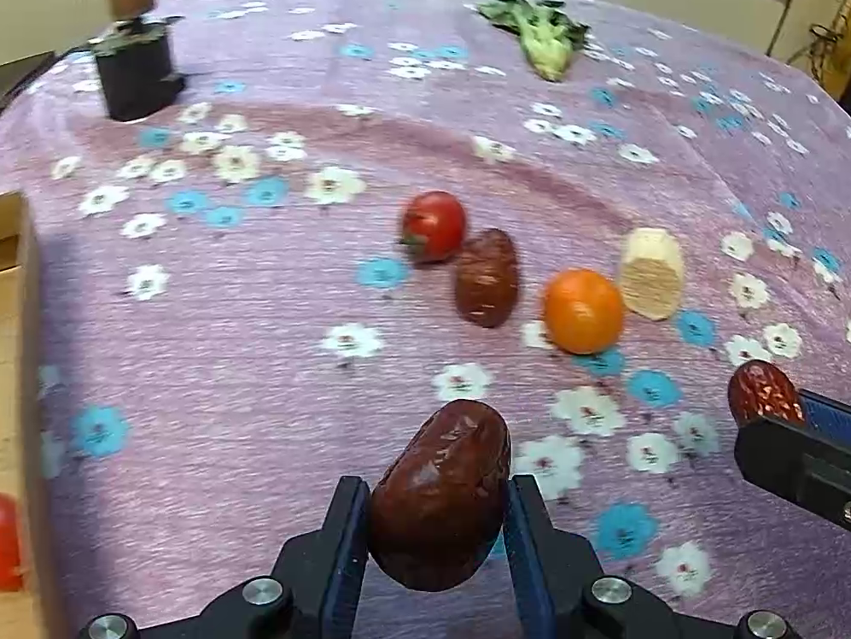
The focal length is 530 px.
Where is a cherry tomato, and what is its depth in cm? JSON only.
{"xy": [433, 224], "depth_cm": 20.8}
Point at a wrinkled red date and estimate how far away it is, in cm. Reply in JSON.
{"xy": [442, 492], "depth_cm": 10.6}
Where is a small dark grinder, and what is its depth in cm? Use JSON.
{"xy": [135, 55], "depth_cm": 25.6}
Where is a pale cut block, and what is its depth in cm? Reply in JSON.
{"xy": [649, 272], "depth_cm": 20.6}
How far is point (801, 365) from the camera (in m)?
0.211
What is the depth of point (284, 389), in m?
0.181
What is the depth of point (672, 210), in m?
0.271
